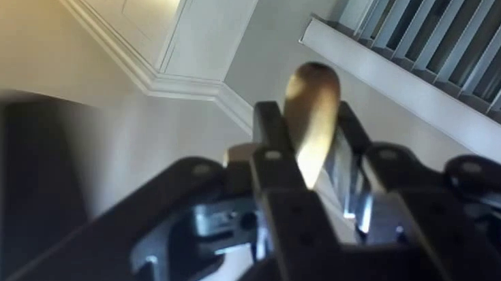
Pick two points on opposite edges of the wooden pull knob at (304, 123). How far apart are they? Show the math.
Physical size ≈ 1.6 cm
Endpoints: (286, 120), (336, 128)
Size in pixels = √((336 − 286)² + (128 − 120)²) = 51 px
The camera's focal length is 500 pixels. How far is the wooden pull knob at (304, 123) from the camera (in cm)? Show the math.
Distance = focal length × physical size / size in pixels = 500 × 1.6 / 51 = 15.7 cm
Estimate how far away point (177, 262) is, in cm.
12.0
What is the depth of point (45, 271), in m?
0.088
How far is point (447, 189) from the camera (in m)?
0.119
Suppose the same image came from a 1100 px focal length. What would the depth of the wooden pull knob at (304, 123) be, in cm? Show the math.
Distance = focal length × physical size / size in pixels = 1100 × 1.6 / 51 = 34.5 cm
